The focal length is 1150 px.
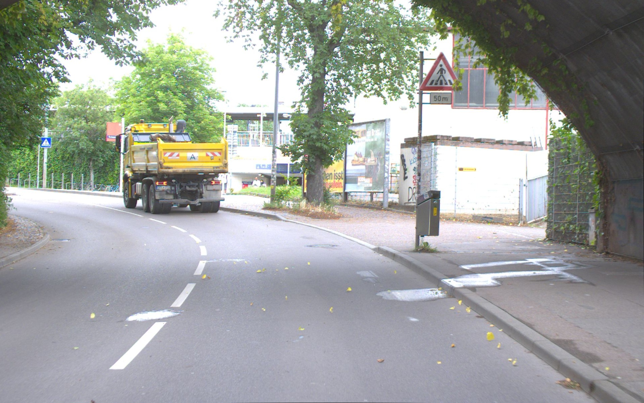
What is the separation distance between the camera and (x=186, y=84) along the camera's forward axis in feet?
244

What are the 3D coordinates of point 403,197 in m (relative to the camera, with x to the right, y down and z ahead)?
(3.60, 0.02, 49.29)

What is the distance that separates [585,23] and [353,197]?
97.9ft

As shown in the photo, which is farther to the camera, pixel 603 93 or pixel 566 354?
pixel 603 93

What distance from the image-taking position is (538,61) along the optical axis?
1995cm

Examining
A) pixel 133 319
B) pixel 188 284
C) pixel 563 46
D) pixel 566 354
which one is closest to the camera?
pixel 566 354

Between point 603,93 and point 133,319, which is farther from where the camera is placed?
point 603,93

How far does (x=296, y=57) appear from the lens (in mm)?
40154

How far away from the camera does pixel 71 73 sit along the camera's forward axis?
36133mm

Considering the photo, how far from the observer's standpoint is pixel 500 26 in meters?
19.6

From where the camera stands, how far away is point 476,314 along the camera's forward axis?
43.3ft

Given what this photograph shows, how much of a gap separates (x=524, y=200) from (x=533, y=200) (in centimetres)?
366

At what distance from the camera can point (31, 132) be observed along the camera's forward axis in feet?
105

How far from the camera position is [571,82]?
18968 millimetres

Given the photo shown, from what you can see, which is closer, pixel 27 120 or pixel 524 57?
pixel 524 57

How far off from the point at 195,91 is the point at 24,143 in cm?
4367

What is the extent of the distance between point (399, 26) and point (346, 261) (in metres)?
14.9

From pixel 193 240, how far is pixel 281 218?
9564mm

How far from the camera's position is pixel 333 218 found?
36.3m

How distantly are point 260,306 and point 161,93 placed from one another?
198ft

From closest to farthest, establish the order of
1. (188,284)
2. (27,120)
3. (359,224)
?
1. (188,284)
2. (27,120)
3. (359,224)

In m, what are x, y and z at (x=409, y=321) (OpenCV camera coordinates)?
(0.97, 1.33, 12.42)

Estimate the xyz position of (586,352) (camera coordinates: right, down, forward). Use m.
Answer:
(2.21, 1.27, 9.51)
